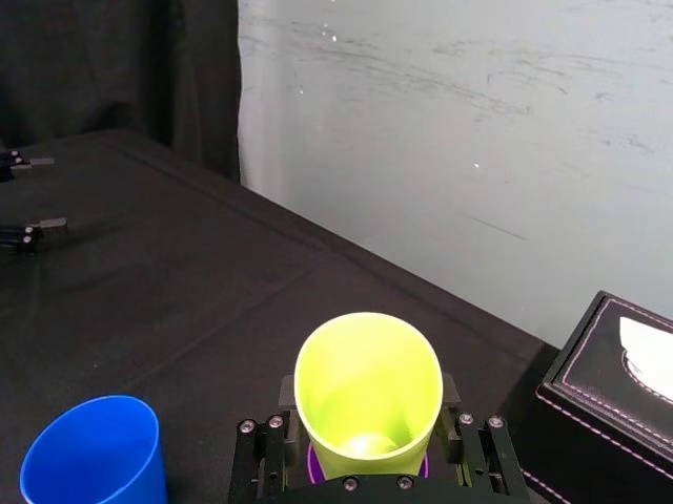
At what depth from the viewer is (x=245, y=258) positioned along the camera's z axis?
0.49 meters

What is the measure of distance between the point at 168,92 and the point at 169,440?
2.394 feet

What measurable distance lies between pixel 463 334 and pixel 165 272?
1.067ft

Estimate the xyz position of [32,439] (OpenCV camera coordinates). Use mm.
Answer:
(-224, 132, 298)

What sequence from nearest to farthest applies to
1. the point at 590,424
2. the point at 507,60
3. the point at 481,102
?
the point at 590,424
the point at 507,60
the point at 481,102

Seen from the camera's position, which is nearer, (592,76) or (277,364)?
(277,364)

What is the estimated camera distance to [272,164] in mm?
995

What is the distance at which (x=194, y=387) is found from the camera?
0.34m

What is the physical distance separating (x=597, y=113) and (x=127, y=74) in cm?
76.5

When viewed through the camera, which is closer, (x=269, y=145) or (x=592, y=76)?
(x=592, y=76)

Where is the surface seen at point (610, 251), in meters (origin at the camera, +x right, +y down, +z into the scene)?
(0.371, -0.010, 0.564)

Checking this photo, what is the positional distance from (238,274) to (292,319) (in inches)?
3.73

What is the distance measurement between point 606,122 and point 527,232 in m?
0.19

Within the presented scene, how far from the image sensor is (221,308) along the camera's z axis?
0.42 m

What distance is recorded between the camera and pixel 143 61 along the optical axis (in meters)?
0.75

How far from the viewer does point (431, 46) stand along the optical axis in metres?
0.62

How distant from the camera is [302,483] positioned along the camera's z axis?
28.3cm

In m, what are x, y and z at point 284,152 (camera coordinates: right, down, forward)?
(-0.128, -0.243, 0.948)

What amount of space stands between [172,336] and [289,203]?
66.1cm

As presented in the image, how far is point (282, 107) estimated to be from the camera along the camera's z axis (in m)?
0.89

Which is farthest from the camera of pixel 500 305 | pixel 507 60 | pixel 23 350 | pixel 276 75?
pixel 276 75

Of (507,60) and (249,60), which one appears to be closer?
(507,60)

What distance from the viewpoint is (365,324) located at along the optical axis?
17.0 cm
